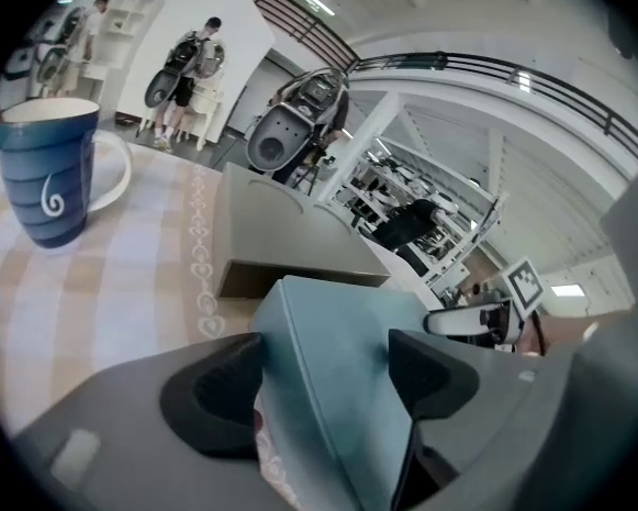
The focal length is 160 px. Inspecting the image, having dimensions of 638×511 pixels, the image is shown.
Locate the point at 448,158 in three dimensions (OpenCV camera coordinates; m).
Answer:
(2.920, -2.204, 2.817)

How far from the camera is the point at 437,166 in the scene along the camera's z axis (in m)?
1.411

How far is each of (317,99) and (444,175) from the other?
1565 millimetres

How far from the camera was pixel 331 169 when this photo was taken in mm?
2450

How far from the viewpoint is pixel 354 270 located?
7.27 inches

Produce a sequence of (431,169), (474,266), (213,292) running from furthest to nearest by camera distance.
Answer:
1. (474,266)
2. (431,169)
3. (213,292)

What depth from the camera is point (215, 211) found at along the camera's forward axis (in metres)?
0.173

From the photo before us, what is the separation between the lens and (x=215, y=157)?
2.053 metres

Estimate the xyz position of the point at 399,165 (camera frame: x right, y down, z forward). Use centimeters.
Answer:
(106.9, -121.7, 192.1)

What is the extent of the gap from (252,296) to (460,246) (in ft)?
5.488

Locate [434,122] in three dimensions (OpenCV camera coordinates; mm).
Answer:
(2066, -2425, 2112)

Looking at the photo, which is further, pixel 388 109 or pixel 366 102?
pixel 366 102

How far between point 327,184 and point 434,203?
182.3cm

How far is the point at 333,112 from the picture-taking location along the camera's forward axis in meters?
0.933

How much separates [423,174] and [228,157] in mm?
3090

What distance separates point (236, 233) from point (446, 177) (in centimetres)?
221.6

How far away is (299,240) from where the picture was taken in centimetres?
16.1

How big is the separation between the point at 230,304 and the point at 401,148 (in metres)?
2.528

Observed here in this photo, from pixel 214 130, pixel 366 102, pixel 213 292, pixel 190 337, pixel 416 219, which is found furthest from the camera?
pixel 366 102

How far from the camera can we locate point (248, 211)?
0.473 ft

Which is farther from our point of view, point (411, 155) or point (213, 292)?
point (411, 155)

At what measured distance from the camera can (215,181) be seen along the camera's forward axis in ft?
0.769
